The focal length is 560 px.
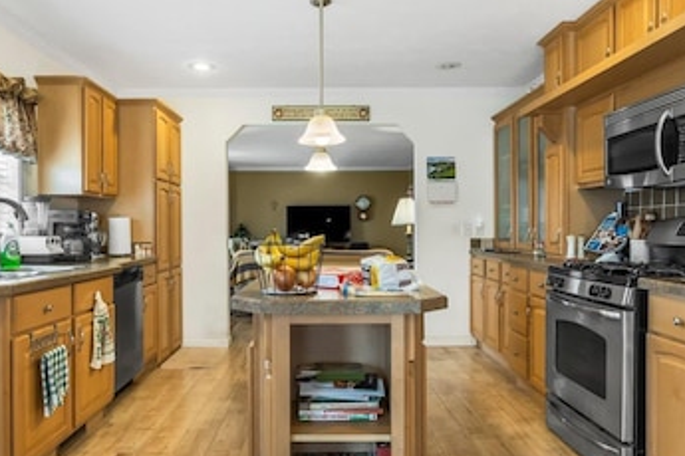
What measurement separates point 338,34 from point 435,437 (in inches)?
102

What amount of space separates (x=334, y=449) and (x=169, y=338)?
3.16 meters

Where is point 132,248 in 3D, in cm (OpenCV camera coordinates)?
(-163, 16, 426)

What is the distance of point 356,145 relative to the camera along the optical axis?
887 cm

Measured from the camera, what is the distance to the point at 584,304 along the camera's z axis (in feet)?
8.78

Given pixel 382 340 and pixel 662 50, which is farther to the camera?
pixel 662 50

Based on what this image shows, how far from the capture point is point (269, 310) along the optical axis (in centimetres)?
165

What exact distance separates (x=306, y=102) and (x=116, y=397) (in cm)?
300

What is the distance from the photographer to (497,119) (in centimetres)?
511

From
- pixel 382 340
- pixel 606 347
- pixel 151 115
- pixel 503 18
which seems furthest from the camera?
pixel 151 115

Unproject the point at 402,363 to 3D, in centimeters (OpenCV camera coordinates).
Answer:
(17, 41, 166)

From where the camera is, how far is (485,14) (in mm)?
3459

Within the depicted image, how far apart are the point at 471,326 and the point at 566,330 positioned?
2372 mm

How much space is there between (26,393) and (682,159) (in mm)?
3039

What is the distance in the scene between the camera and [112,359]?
317 cm

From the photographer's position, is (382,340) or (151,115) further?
(151,115)

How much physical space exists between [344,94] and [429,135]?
889 mm

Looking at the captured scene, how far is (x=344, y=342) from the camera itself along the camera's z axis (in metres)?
2.02

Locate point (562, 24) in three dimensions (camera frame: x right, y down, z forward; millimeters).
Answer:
(1396, -1292, 3606)

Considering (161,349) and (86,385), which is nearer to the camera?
(86,385)

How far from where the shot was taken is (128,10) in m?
3.29

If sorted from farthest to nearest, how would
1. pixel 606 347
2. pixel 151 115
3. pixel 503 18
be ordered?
pixel 151 115 → pixel 503 18 → pixel 606 347

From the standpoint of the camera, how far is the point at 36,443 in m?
2.36
